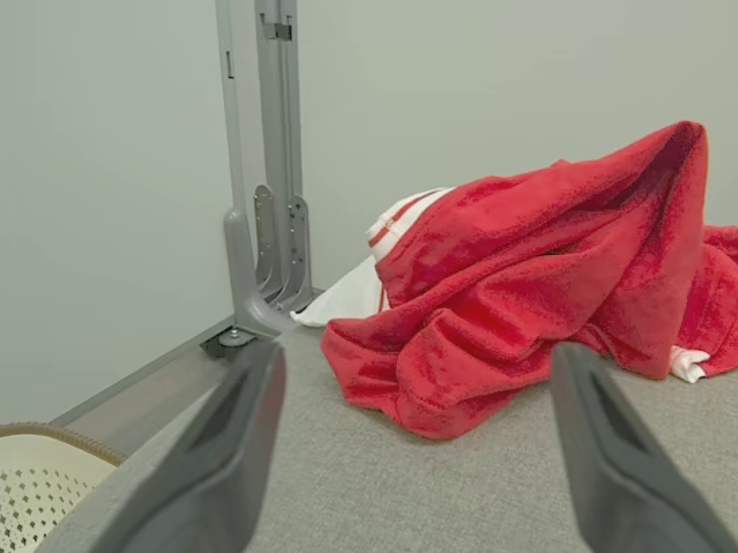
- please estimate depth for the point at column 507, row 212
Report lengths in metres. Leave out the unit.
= 0.330
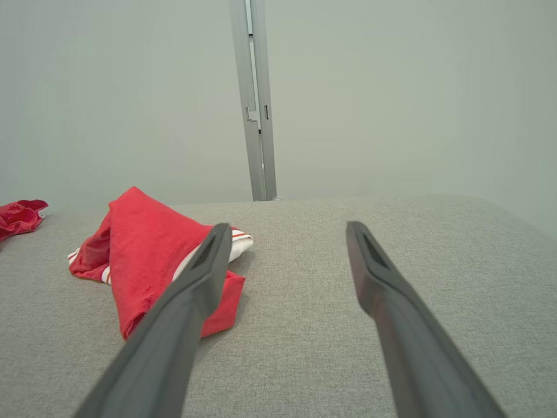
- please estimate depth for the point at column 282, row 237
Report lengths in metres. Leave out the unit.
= 0.392
